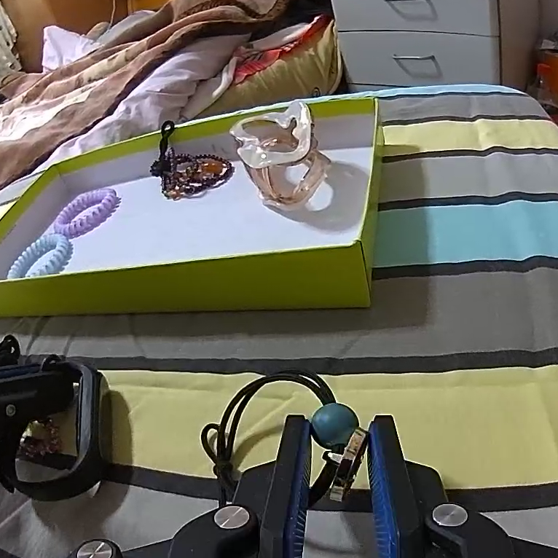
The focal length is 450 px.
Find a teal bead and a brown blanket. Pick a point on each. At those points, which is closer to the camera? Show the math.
Teal bead: pixel (331, 425), depth ≈ 11.7 cm
Brown blanket: pixel (206, 8), depth ≈ 91.5 cm
Depths: 11.7 < 91.5
Closer to the camera: teal bead
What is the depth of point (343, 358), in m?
0.172
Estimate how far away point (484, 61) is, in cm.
78.2
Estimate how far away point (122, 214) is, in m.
0.280
